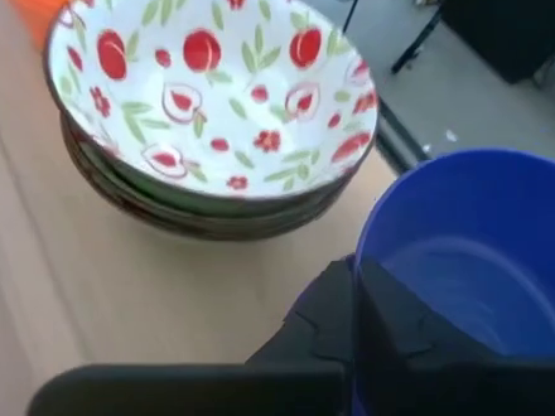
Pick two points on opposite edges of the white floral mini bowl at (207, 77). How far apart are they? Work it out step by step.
True size ≈ 12.2 cm
Opposite edges: (52, 89), (373, 89)
Apparent size = 373 - 52 = 321 px
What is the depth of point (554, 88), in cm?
228.7
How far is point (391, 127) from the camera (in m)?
1.674
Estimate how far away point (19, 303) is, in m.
0.203
